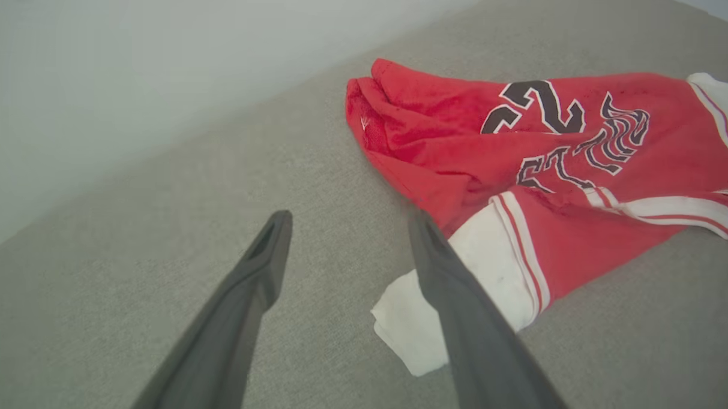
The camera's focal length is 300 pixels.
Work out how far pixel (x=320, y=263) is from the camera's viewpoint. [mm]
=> Its depth is about 257 millimeters.
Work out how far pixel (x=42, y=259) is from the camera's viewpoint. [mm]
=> Its depth is about 307 millimeters.
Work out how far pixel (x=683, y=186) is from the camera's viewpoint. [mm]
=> Its depth is about 241 millimeters.
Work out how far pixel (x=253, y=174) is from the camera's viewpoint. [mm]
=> Its depth is about 323 millimeters.
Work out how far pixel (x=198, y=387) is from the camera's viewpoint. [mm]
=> Its depth is about 55 millimeters.
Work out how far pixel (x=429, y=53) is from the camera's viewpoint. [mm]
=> Its depth is about 406 millimeters.
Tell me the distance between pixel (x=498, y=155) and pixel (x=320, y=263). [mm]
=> I'd say 176 millimeters.
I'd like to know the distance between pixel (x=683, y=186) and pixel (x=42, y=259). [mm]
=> Best guess: 644 millimeters.
